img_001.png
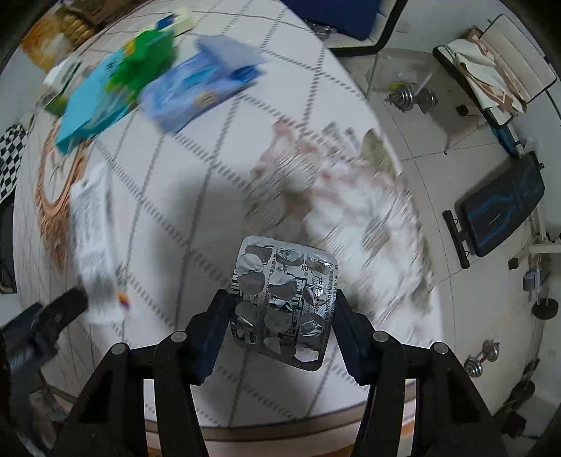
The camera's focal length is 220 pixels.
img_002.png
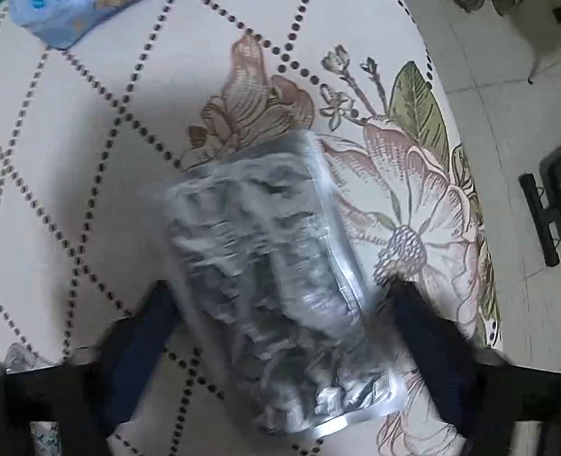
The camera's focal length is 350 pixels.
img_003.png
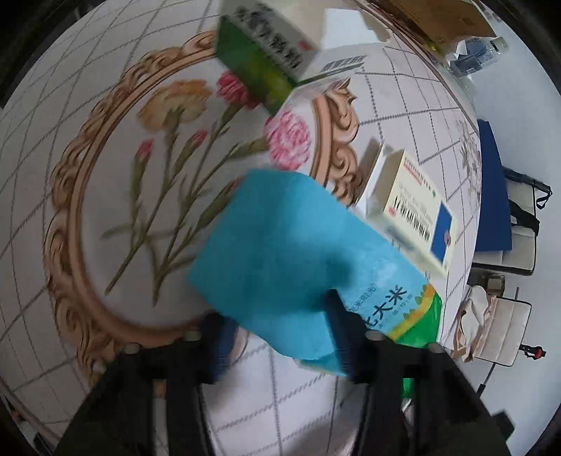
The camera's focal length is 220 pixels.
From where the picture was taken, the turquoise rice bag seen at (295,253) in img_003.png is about 108mm away.
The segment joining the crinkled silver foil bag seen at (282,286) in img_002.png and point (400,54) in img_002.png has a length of 99mm.
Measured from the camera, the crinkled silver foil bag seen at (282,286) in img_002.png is 116mm away.
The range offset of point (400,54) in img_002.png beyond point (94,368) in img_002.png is 49mm.
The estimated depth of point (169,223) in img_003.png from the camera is 131mm.
